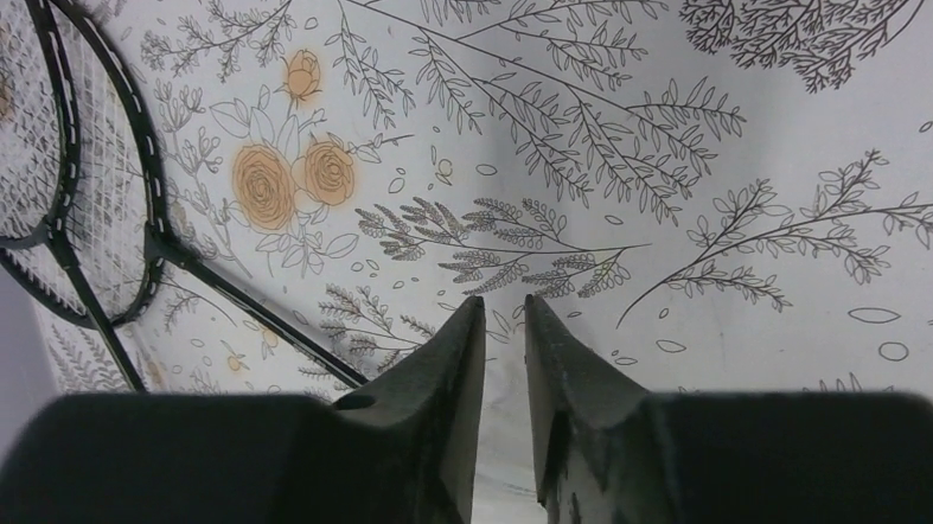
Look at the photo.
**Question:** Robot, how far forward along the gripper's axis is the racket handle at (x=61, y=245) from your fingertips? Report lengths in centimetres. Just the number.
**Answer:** 10.8

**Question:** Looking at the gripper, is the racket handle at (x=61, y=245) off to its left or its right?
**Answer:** left

